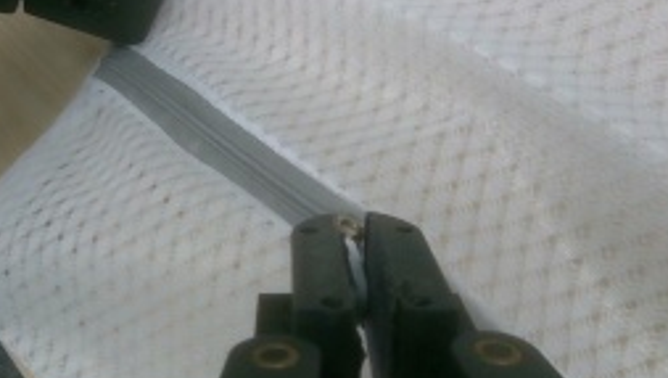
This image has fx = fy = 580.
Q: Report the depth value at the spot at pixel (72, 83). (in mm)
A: About 202mm.
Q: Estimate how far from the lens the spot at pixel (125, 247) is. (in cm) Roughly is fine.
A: Looks like 17cm.
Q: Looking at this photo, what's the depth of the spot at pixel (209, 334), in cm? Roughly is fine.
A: It's about 16cm away.
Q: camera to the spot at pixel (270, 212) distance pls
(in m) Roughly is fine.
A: Around 0.16m.
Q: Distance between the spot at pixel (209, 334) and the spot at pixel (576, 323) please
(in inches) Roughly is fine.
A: roughly 4in
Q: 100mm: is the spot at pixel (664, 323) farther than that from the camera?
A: yes
